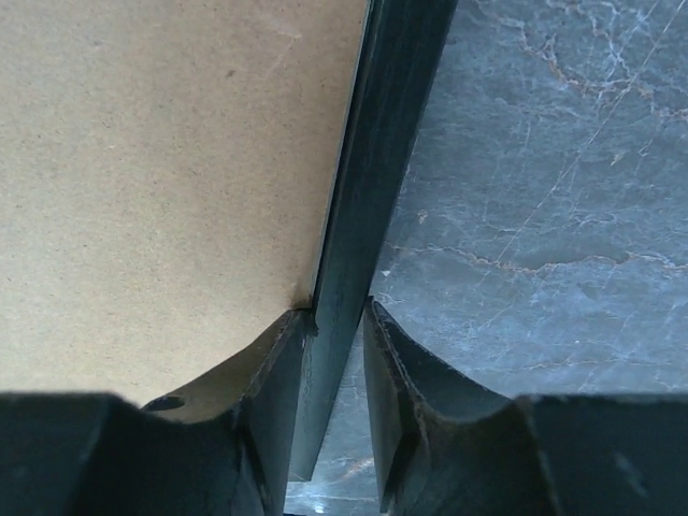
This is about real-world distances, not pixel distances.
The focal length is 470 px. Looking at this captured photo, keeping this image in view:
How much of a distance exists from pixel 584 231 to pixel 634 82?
0.158 feet

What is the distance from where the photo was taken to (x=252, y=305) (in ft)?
0.494

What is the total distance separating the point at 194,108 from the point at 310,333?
0.278 ft

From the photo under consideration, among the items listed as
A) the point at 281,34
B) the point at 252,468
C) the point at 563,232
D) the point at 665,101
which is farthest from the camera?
the point at 563,232

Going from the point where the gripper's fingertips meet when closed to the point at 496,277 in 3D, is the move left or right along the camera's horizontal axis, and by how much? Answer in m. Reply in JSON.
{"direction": "right", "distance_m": 0.058}

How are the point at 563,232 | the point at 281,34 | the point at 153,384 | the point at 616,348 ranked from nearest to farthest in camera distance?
1. the point at 281,34
2. the point at 563,232
3. the point at 153,384
4. the point at 616,348

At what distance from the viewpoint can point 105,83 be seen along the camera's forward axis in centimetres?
10.1

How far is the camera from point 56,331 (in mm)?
148

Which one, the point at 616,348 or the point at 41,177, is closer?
the point at 41,177

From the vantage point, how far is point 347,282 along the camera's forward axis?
147mm

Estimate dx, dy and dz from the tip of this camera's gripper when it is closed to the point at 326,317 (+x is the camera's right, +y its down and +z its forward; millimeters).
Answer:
(-1, 3, 8)

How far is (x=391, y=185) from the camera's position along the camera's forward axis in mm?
124

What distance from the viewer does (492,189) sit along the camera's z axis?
138mm

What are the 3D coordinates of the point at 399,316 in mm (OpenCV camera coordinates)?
(20, 21, 171)

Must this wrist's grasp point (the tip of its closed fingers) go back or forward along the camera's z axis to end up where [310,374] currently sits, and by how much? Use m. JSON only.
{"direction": "forward", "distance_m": 0.026}

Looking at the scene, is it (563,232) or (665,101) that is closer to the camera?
(665,101)

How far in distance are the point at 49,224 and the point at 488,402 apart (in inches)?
4.62

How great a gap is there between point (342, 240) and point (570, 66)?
0.073 meters

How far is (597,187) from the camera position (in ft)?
0.461

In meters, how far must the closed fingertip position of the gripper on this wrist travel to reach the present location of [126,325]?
0.066

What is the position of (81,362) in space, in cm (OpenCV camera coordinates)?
(-9.2, 3.7, 16.0)

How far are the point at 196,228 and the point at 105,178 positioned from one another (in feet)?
0.084

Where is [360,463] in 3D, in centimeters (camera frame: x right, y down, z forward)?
(0.9, 10.8, 24.4)

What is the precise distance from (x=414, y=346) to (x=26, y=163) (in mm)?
103

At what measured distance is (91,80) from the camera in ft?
0.330

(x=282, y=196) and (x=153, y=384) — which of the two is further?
(x=153, y=384)

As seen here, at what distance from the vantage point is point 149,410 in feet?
0.228
